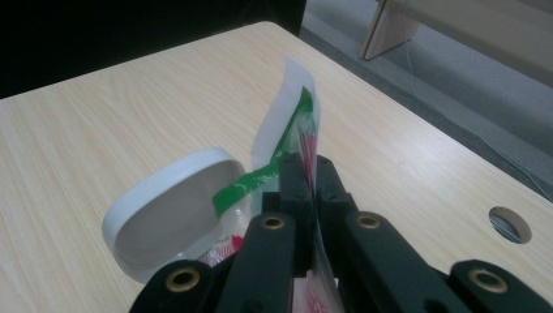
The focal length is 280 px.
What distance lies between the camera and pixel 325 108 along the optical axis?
1.442 feet

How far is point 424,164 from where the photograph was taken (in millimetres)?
390

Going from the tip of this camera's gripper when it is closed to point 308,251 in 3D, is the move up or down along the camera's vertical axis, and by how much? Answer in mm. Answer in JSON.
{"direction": "down", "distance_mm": 20}

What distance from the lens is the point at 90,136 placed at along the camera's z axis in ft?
1.162

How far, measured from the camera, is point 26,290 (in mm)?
244

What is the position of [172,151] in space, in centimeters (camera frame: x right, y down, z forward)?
(-12.9, -0.5, 35.4)

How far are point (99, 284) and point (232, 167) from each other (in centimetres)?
20.8

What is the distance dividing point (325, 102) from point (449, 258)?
0.268m

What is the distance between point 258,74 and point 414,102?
1.256 m

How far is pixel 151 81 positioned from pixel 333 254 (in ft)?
1.419

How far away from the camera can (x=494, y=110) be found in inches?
59.82

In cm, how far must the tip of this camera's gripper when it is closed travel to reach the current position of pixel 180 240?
9.3

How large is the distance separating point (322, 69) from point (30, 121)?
436mm

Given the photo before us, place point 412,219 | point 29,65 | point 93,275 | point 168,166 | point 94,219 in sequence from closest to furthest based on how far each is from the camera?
point 168,166 < point 93,275 < point 94,219 < point 412,219 < point 29,65

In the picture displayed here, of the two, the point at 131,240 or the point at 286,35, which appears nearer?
the point at 131,240

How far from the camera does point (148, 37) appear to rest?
2.110ft

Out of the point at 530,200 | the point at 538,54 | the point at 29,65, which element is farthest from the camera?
the point at 538,54

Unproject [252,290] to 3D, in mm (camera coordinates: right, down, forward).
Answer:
(-4, 24, 50)

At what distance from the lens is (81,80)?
41.5 centimetres

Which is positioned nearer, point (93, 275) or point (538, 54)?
point (93, 275)

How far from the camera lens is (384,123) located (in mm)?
435

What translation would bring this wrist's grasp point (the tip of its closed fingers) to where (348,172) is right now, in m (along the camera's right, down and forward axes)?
(0.085, 0.015, 0.254)

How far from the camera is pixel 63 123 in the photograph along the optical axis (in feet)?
1.186

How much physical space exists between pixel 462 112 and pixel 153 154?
1608mm

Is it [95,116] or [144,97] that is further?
[144,97]

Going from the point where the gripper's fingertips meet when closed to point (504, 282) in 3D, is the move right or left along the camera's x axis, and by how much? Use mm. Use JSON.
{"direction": "right", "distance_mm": 34}

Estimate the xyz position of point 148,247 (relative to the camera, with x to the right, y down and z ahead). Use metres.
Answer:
(-0.065, 0.046, 0.144)
